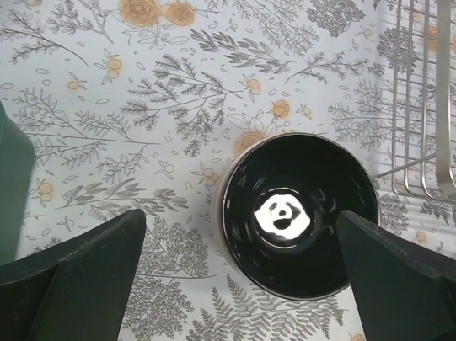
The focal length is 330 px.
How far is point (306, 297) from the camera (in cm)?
21.4
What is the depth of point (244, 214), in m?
0.250
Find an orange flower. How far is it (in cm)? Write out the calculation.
Position in the image: (138, 7)
Edges: (120, 9), (159, 9)
Size in pixels = 159 - 120 = 39 px
Real size ≈ 3.9 cm
Depth = focal length × real size / size in pixels = 330 × 3.9 / 39 = 33.0 cm
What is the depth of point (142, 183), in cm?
30.4
